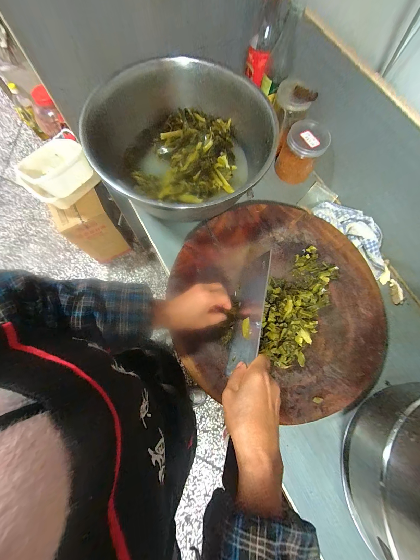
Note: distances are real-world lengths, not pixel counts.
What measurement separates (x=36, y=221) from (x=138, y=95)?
1020mm

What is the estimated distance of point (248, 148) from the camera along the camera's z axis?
2.029 feet

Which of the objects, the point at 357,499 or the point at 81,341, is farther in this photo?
the point at 357,499

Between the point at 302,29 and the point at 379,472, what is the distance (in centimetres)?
76.4

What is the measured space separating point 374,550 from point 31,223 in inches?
64.61

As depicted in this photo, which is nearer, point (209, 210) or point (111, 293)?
point (111, 293)

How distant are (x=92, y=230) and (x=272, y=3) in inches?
34.06

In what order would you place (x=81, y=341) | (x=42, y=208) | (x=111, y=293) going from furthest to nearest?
(x=42, y=208) > (x=111, y=293) > (x=81, y=341)

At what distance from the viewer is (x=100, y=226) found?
37.28 inches

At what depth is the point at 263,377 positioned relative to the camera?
25.2 centimetres

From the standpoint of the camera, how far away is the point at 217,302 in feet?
1.164

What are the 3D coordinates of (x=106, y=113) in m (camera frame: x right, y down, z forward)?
(-0.251, -0.405, 0.510)

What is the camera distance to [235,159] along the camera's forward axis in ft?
1.719

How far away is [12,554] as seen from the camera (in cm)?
8.0

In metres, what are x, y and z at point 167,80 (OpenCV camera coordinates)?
(-0.095, -0.444, 0.466)

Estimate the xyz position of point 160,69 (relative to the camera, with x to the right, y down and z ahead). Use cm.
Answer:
(-10.5, -44.6, 44.4)

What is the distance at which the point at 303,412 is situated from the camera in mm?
371

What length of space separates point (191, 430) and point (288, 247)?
0.447 metres

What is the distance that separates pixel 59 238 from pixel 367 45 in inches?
53.88

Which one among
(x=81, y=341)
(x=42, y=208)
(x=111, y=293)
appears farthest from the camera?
(x=42, y=208)

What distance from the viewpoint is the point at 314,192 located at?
1.751ft

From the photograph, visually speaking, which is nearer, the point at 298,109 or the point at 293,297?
the point at 293,297

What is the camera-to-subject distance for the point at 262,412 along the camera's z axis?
0.229 metres
